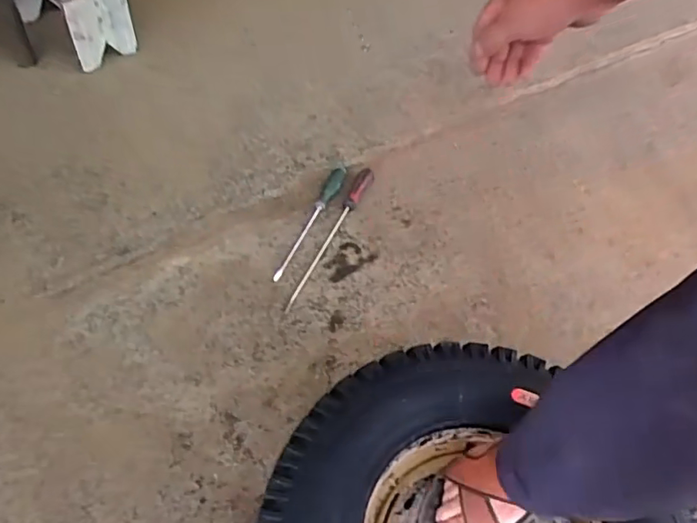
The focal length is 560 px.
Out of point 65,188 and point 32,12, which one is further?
point 32,12

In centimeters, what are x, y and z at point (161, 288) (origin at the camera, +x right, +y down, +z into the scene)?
(-35.0, 5.0, 104.4)

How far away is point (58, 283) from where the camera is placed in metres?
1.008

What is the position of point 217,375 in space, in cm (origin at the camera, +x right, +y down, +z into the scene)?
(-21.8, 19.0, 92.7)

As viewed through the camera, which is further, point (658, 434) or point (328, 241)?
point (328, 241)

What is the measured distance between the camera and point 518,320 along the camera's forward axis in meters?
1.030

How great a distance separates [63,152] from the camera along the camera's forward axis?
113.6 cm

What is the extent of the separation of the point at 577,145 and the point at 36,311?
125.7cm

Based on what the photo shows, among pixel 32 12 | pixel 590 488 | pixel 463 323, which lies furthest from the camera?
pixel 32 12

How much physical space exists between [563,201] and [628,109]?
18.75 inches

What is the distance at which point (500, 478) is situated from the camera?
0.621 metres

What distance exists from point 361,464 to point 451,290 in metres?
0.453

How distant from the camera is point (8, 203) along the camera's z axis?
1079 millimetres

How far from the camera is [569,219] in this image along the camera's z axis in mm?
1216

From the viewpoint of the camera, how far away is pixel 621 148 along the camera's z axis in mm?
1415

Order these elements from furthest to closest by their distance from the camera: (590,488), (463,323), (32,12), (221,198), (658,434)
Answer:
(32,12) → (221,198) → (463,323) → (590,488) → (658,434)

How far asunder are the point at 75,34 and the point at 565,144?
1194mm

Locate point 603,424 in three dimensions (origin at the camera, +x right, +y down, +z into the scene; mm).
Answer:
(227, 145, 496)

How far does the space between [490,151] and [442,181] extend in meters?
0.176

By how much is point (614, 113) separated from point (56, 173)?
4.524ft

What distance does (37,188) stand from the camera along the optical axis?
110.7 centimetres

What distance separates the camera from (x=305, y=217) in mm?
1158

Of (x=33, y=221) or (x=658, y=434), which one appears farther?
(x=33, y=221)
